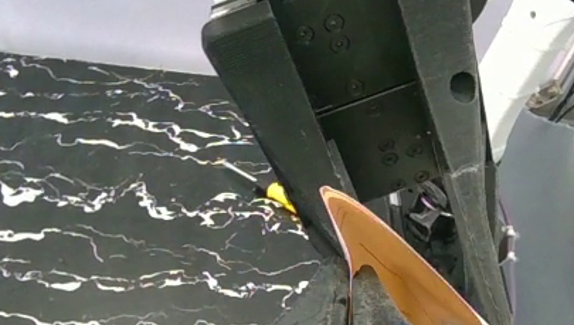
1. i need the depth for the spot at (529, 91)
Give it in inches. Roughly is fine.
Around 22 inches.
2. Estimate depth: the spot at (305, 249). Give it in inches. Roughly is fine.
Estimated at 27 inches.
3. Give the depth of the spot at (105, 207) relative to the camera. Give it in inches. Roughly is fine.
27 inches, roughly.
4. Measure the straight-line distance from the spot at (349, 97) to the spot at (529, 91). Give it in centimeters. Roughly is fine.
I'd say 41 centimeters.
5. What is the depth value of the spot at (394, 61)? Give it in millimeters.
It's about 190 millimeters away.
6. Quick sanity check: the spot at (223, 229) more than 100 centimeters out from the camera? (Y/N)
N
